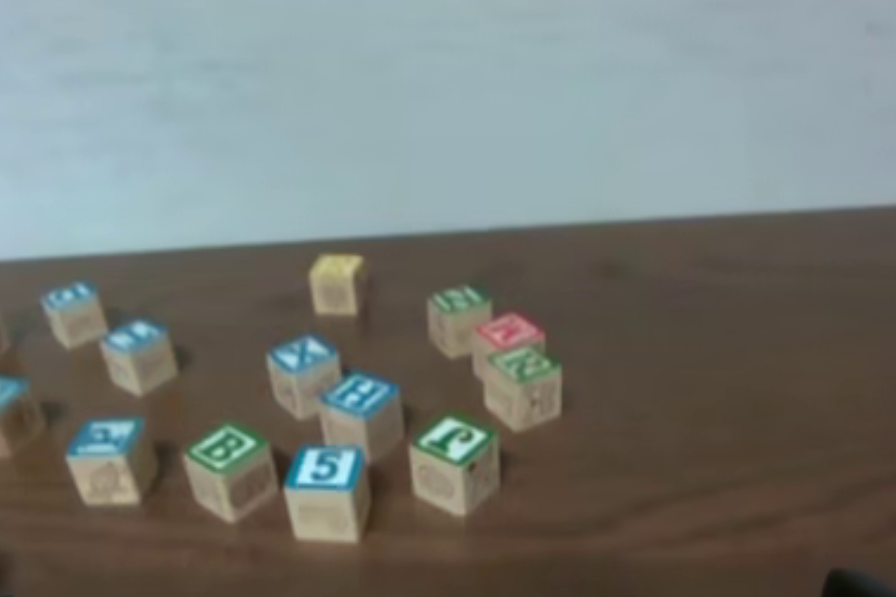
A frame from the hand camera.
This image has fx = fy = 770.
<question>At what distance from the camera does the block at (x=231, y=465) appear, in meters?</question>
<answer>around 0.342 m</answer>
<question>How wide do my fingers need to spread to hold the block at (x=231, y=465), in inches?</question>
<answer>around 1.6 in</answer>
